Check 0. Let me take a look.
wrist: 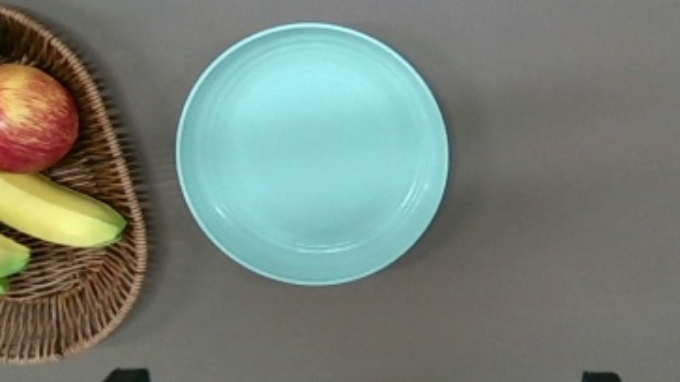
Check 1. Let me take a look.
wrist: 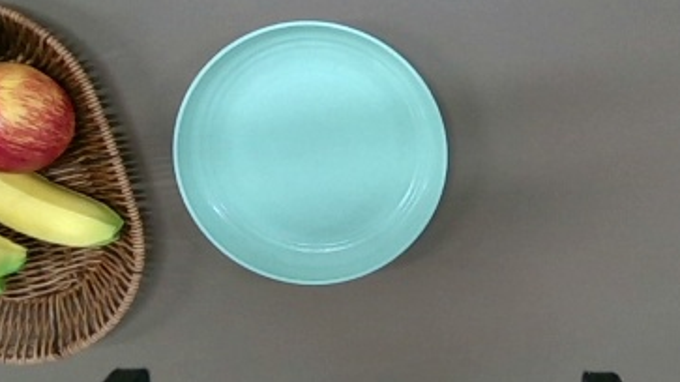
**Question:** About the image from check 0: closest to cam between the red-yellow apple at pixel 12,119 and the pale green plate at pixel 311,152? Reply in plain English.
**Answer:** The red-yellow apple sits closer.

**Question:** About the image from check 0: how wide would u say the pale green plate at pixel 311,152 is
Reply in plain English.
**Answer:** About 7.9 inches.

